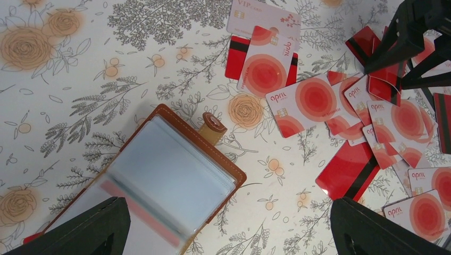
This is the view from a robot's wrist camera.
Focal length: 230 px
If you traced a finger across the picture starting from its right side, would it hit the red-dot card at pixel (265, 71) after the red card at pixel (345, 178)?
yes
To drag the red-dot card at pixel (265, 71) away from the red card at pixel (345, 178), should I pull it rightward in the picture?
no
